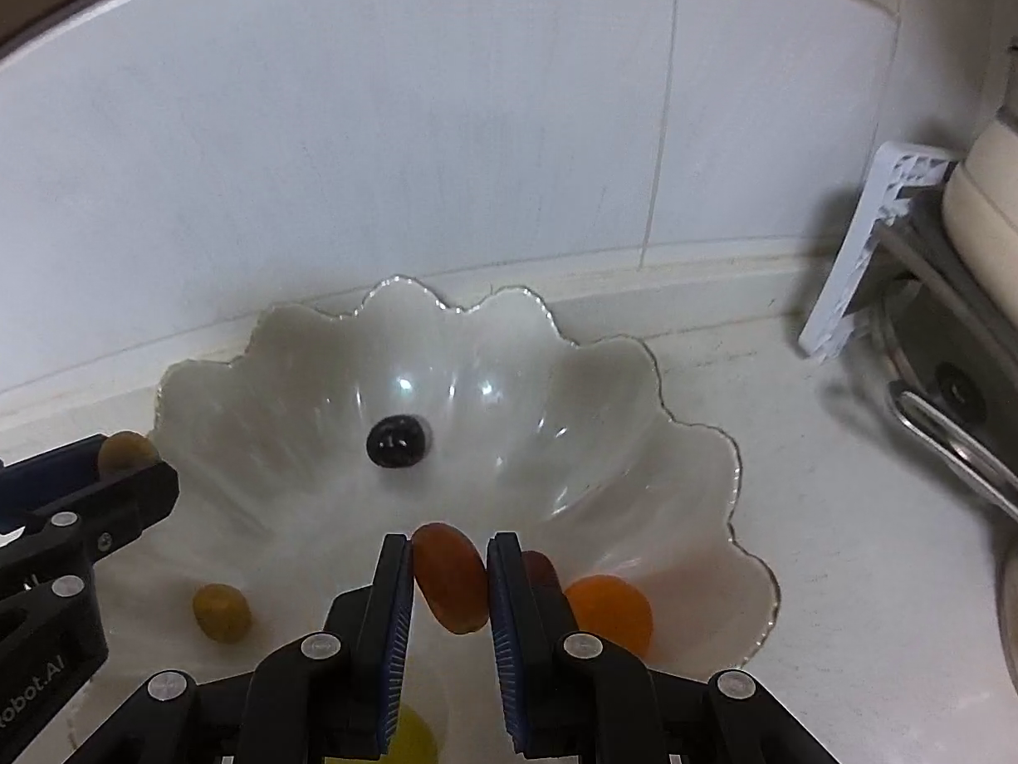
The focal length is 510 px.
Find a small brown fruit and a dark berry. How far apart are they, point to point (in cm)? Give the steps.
Small brown fruit: pixel (222, 613), depth ≈ 19.8 cm
Dark berry: pixel (398, 440), depth ≈ 25.0 cm
Offset across the image ≈ 10.6 cm
Depth offset = 25.0 - 19.8 = 5.2 cm
Straight-line distance = sqrt(offset across the image^2 + depth offset^2) = sqrt(10.6^2 + 5.2^2) = 11.8 cm
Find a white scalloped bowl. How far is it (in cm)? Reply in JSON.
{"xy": [293, 355], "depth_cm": 25.7}
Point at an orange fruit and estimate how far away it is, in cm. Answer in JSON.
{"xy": [610, 613], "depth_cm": 16.8}
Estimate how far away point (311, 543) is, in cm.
24.2
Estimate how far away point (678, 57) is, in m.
0.19
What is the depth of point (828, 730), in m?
0.16
